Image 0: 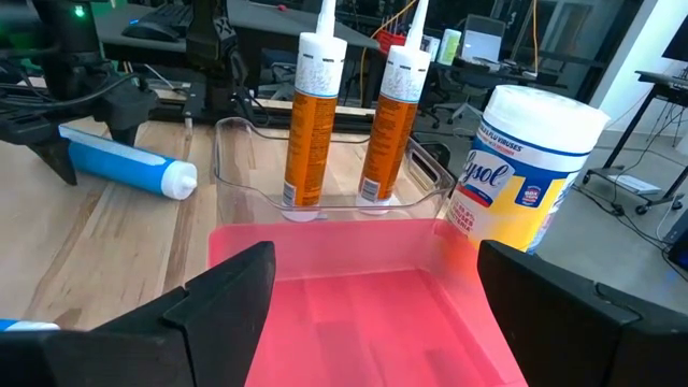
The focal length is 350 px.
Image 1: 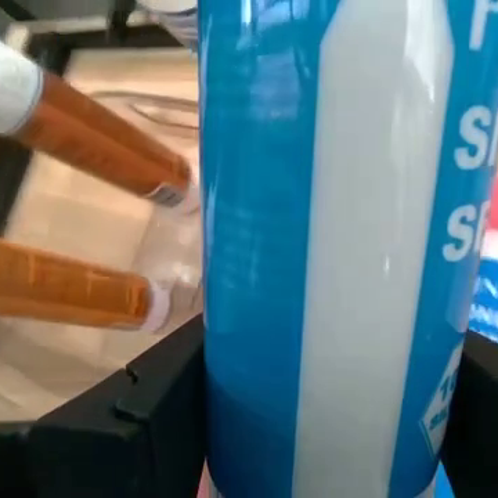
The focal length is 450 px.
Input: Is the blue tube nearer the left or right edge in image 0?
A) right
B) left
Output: B
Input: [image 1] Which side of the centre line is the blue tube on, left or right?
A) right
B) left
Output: A
